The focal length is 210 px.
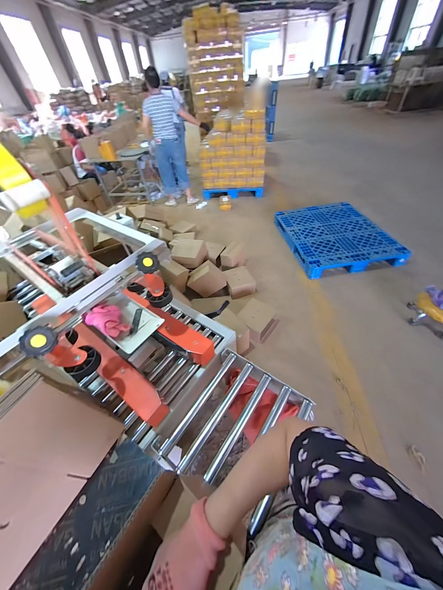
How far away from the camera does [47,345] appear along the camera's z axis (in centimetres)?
48.7

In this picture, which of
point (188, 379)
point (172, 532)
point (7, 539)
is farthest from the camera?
point (188, 379)

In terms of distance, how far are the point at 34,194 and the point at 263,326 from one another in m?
1.817

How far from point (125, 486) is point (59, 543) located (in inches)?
6.61

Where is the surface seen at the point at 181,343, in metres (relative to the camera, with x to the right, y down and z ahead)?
(-0.139, 0.171, 0.748)

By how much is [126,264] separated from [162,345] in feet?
1.300

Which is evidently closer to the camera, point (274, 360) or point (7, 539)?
point (7, 539)

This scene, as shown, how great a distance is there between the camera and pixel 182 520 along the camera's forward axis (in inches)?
13.29

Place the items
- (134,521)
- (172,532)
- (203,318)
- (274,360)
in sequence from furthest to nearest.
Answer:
(274,360), (203,318), (172,532), (134,521)

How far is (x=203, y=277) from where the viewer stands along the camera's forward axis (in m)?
2.173

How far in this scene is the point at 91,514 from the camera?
1.773ft

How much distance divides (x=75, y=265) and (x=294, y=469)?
2.104ft

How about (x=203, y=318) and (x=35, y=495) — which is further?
(x=203, y=318)

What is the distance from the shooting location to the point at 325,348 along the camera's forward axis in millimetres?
2356

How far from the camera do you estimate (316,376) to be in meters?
1.954

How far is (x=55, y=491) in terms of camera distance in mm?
515

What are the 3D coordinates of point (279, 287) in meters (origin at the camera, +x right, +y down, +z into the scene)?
(0.767, -0.093, 2.794)

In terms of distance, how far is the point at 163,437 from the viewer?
26.40 inches

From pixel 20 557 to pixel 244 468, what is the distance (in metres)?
0.573

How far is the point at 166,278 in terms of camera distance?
201.2 cm

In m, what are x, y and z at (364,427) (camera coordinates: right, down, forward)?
(1.263, 1.176, 1.874)

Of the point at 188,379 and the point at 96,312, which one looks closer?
the point at 96,312

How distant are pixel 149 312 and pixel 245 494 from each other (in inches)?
18.65
